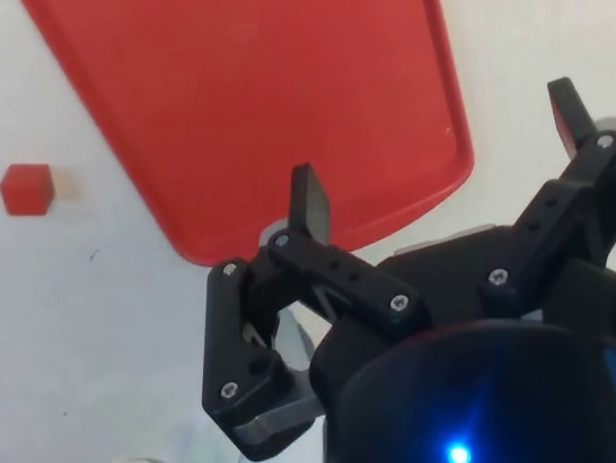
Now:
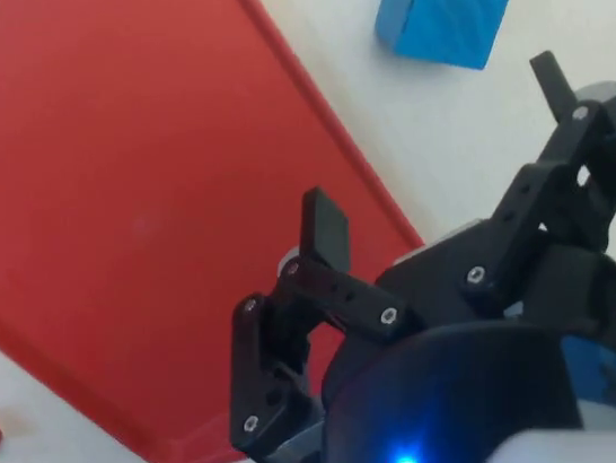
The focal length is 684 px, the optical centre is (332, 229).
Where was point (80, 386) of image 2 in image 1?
[139, 166]
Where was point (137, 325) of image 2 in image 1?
[204, 125]
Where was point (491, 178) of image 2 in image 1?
[536, 77]
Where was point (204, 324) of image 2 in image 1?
[260, 141]
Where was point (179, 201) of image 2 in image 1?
[278, 20]
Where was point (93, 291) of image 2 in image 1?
[178, 82]
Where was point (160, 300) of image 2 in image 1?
[231, 107]
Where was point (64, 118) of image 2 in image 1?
out of view
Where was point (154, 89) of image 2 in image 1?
out of view
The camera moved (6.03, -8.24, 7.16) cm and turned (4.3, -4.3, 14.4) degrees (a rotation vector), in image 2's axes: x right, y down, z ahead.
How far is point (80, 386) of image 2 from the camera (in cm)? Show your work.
Same point in image 1: (139, 166)
Lens distortion: small
Corrected for the turn = (139, 166) rotated by (-4.3, 4.3, -14.4) degrees = (190, 260)
Shift in y = 260 − 386 = -126 px
Pixels from centre = 260 − 229 = 31 px
Depth = (focal length × move down − pixels from centre × move ahead) / shift = (684 × (-8.24) − 31 × 7.16) / (-126) = (-5636.16 − 221.96) / (-126) = -5858.12 / (-126) = 46.5 cm
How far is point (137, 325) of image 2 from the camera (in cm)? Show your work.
Same point in image 1: (204, 125)
Lens distortion: small
Corrected for the turn = (204, 125) rotated by (-4.3, 4.3, -14.4) degrees = (242, 205)
Shift in y = 205 − 325 = -120 px
Pixels from centre = 205 − 229 = -24 px
Depth = (focal length × move down − pixels from centre × move ahead) / shift = (684 × (-8.24) − (-24) × 7.16) / (-120) = (-5636.16 − (-171.84)) / (-120) = -5464.32 / (-120) = 45.5 cm
